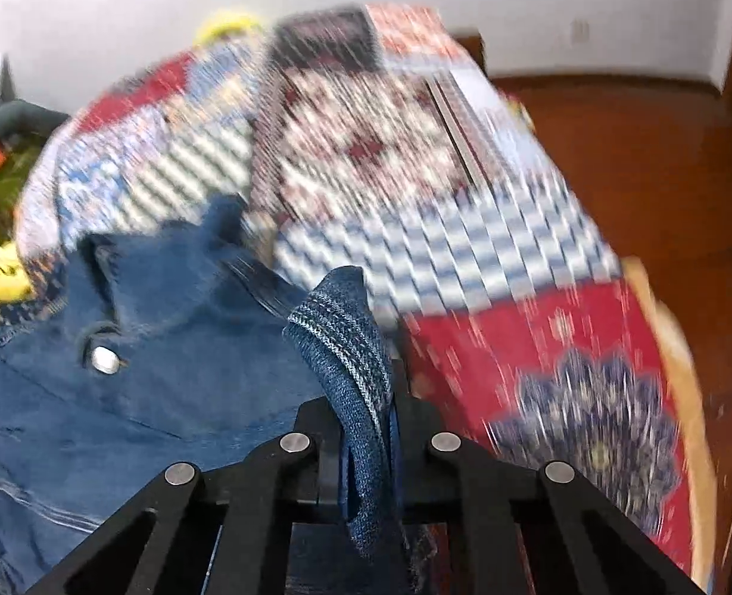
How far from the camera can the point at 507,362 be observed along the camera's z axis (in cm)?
18.6

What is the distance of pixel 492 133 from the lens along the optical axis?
318mm

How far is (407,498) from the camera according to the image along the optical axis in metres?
0.064

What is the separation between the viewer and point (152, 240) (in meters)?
0.252

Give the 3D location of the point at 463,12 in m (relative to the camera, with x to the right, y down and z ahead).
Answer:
(0.333, -0.958, 0.932)

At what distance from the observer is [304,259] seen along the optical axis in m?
0.271

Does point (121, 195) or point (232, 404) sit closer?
point (232, 404)

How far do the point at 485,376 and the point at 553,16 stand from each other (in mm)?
1410

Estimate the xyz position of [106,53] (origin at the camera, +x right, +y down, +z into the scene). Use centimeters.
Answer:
(-95.6, -88.5, 86.6)

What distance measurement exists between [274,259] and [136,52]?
4.262ft

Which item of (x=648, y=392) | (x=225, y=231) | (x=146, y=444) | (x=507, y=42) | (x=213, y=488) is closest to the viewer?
(x=213, y=488)

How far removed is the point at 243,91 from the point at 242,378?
330 millimetres

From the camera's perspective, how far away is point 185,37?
91.6 centimetres

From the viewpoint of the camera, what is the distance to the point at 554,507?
5.5cm

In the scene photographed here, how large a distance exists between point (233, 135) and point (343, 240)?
187mm

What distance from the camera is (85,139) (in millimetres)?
424

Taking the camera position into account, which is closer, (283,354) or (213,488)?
(213,488)

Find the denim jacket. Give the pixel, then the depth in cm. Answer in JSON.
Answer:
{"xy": [136, 376], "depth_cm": 21.0}
